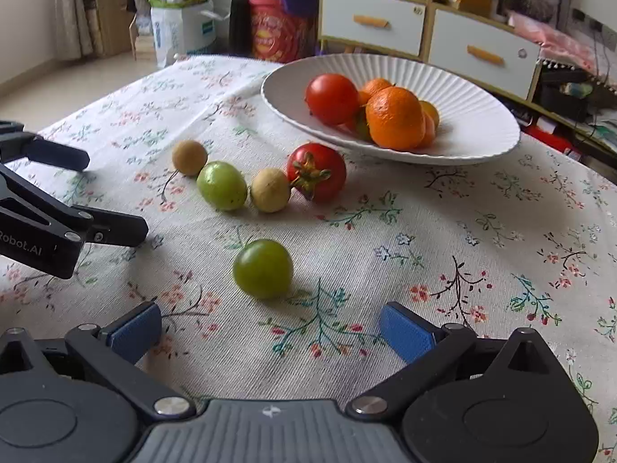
- Suppose the picture is mirrored left-to-right. Is the red tomato located at (316, 168) then to the right or left of the green fruit located at (221, 185)?
[1] right [2] left
- 2
- If the white ribbed bowl located at (476, 130) is the target, which direction of camera turn would worsen the aim, left or right?
[1] right [2] left
- 2
- Pick the item nearer the photo's right edge: the green fruit located at (221, 185) or the red tomato located at (316, 168)?
[1] the red tomato [2] the green fruit
- 1
